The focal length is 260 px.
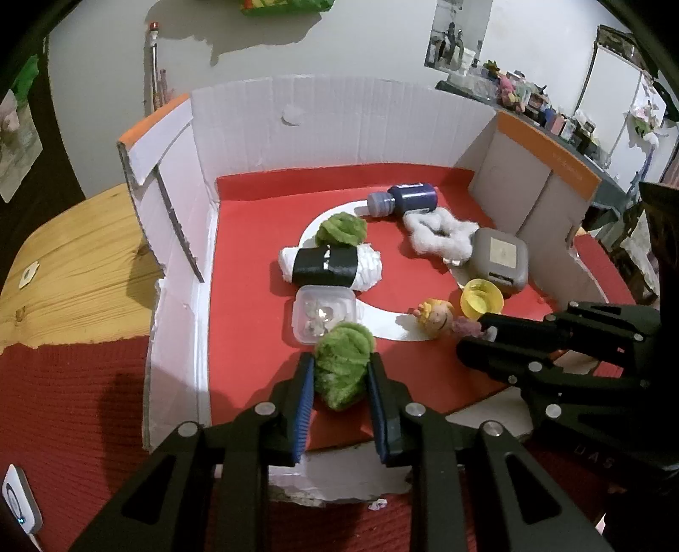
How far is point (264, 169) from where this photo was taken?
187 millimetres

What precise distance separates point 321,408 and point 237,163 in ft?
0.60

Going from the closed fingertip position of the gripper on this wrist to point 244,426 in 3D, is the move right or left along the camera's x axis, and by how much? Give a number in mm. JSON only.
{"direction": "left", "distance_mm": 29}

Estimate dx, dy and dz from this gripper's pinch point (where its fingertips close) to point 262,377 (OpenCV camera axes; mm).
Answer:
(-40, 8, -6)

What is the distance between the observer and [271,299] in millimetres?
155

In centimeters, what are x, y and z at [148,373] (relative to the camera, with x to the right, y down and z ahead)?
(-7.1, 2.9, 7.4)

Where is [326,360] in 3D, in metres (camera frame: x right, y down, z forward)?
(-0.006, 0.028, 0.109)

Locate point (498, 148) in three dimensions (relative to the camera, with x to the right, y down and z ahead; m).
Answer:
(0.156, -0.144, 0.193)

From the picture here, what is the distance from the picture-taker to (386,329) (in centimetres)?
14.8

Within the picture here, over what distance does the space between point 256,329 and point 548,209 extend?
246 millimetres

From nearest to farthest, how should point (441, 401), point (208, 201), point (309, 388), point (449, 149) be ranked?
point (309, 388), point (441, 401), point (208, 201), point (449, 149)

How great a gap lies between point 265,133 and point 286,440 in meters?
0.20

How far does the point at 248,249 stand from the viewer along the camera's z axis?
17.7 centimetres

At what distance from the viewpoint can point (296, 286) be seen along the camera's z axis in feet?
0.53

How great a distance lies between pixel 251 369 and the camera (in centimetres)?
12.7

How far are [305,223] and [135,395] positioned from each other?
17.3 centimetres

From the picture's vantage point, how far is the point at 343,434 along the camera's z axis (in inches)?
4.39

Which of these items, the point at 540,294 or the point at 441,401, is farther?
the point at 540,294

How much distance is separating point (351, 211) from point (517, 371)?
17.0 cm

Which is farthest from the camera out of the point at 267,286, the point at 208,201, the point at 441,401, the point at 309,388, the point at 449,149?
the point at 449,149

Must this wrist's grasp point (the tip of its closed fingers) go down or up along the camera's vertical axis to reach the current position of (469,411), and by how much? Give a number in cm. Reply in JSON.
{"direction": "down", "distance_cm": 2.8}

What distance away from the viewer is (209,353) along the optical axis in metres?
0.13

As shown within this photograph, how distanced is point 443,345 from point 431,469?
0.331 feet

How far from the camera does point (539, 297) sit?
16.7 cm

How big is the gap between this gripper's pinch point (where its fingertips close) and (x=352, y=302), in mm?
33

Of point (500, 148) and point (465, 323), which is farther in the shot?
point (500, 148)

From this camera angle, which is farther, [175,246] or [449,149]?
[449,149]
